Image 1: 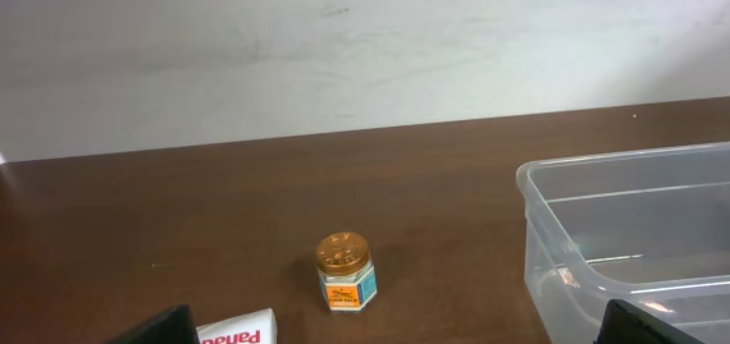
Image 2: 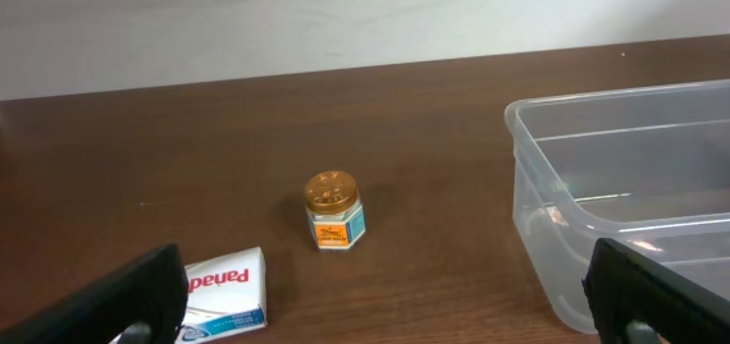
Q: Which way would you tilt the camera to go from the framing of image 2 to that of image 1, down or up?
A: up
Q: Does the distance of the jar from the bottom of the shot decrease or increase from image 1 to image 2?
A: increase
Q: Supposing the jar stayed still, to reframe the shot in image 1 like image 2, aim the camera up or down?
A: down
